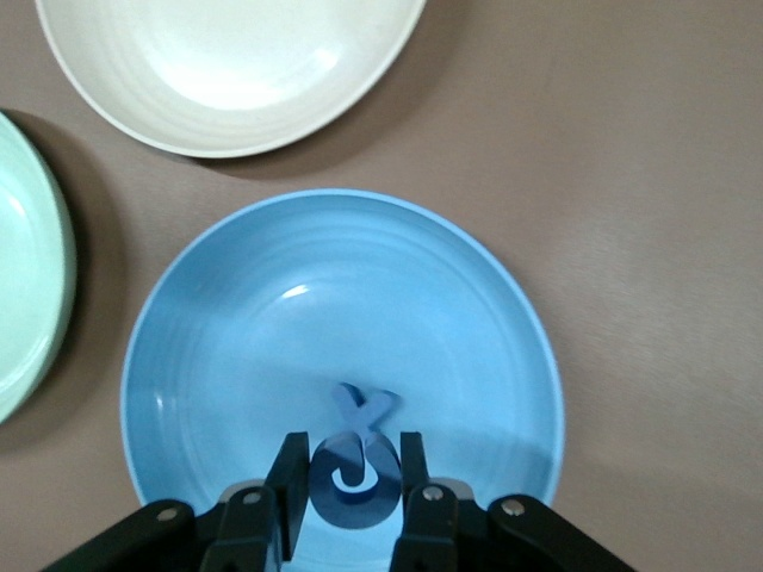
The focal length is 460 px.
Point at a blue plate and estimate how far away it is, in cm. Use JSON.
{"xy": [316, 291], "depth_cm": 22.4}
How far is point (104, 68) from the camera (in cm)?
23.3
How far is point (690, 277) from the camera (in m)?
0.202
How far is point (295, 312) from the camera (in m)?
0.226
